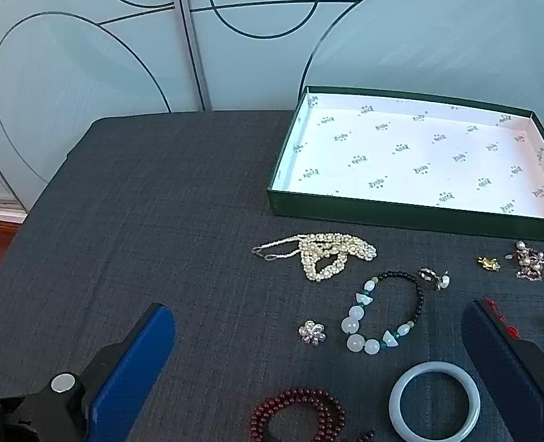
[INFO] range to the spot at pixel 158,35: 46.9 centimeters
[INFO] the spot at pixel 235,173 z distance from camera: 41.4 centimeters
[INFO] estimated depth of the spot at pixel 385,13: 38.8 centimeters
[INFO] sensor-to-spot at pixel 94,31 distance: 47.1 centimeters
